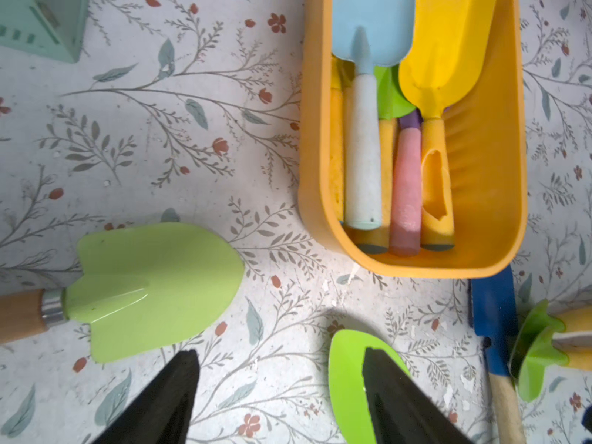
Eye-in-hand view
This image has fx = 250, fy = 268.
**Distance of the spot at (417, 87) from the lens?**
227 mm or so.

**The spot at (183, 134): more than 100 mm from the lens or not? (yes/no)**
Yes

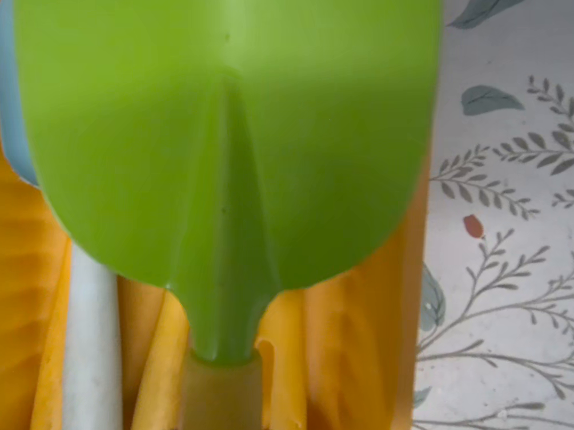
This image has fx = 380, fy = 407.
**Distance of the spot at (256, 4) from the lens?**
70 mm or so.

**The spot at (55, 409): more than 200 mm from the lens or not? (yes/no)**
No

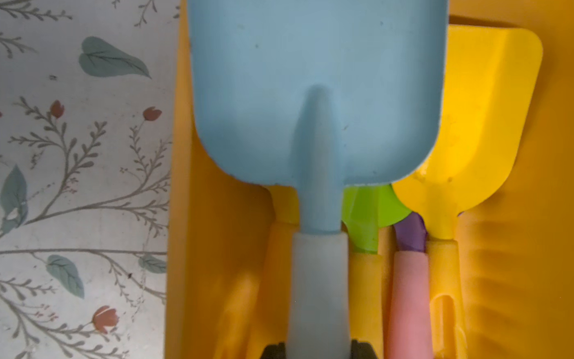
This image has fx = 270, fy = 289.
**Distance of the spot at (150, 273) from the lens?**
141 mm or so.

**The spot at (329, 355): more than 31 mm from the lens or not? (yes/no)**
Yes

